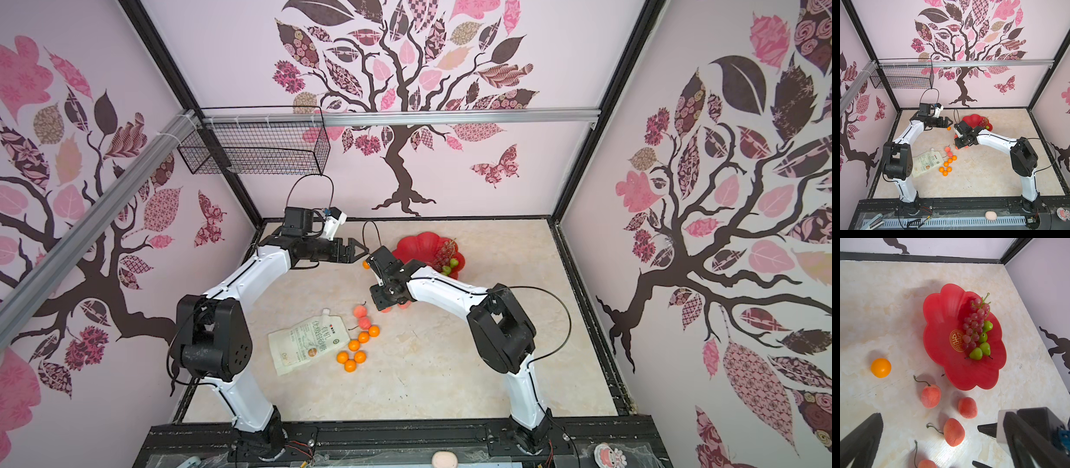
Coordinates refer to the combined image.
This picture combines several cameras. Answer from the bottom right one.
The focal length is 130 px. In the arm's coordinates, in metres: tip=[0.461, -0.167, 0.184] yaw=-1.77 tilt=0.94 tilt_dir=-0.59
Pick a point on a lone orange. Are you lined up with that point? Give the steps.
Lone orange: at (881, 367)
Going straight down, the gripper lands at: (897, 410)
Gap right in the image ≈ -0.040 m
Gap up in the image ≈ 0.063 m
Image right, in the arm's axes = (cos(yaw), sin(yaw)) = (cos(-1.77), sin(-1.77)) = (-0.198, -0.980)
Image up, in the arm's axes = (-sin(yaw), cos(yaw)) = (0.980, -0.198)
Move = gap right * image right + gap up * image up = -0.040 * (-0.198, -0.980) + 0.063 * (0.980, -0.198) = (0.070, 0.027) m
Goal = tip + move = (0.461, -0.167) + (0.070, 0.027) = (0.531, -0.140) m
Distance to move = sqrt(0.070^2 + 0.027^2) = 0.075 m
Lined up (within 0.02 m)? 0.075 >= 0.02, so no
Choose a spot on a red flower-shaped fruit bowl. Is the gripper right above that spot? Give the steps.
Red flower-shaped fruit bowl: at (945, 318)
Going straight down, the gripper lands at: (897, 410)
Gap right in the image ≈ 0.099 m
Gap up in the image ≈ 0.209 m
Image right, in the arm's axes = (cos(yaw), sin(yaw)) = (cos(-1.77), sin(-1.77)) = (-0.198, -0.980)
Image up, in the arm's axes = (-sin(yaw), cos(yaw)) = (0.980, -0.198)
Move = gap right * image right + gap up * image up = 0.099 * (-0.198, -0.980) + 0.209 * (0.980, -0.198) = (0.185, -0.138) m
Goal = tip + move = (0.461, -0.167) + (0.185, -0.138) = (0.646, -0.305) m
Distance to move = sqrt(0.185^2 + (-0.138)^2) = 0.231 m
Lined up (within 0.02 m)? 0.231 >= 0.02, so no
